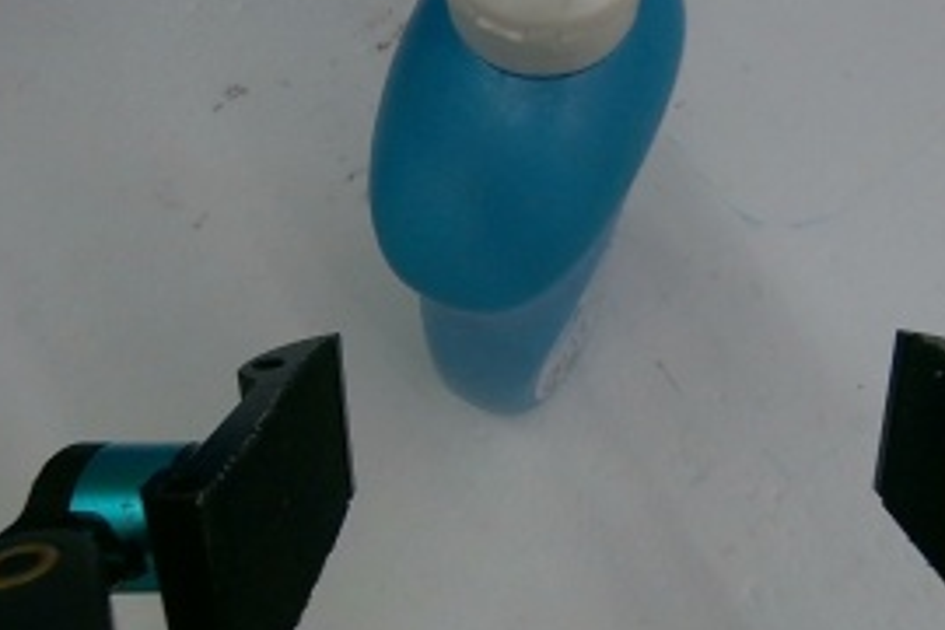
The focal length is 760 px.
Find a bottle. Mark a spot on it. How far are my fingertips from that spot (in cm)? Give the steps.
Where the fingertips would meet: pixel (594, 379), depth ~ 11.2 cm
Bottle: pixel (544, 36), depth ~ 11.6 cm
Forward = object depth - fingertip depth = 11.6 - 11.2 = 0.4 cm
Right of the fingertips ~ -0.7 cm
Down from the fingertips ~ -5.2 cm
Total distance = sqrt(forward**2 + right**2 + down**2) = sqrt(0.4**2 + (-0.7)**2 + (-5.2)**2) = 5.3 cm
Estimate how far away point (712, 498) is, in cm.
28.0
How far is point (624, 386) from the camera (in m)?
0.289
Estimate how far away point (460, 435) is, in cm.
28.4
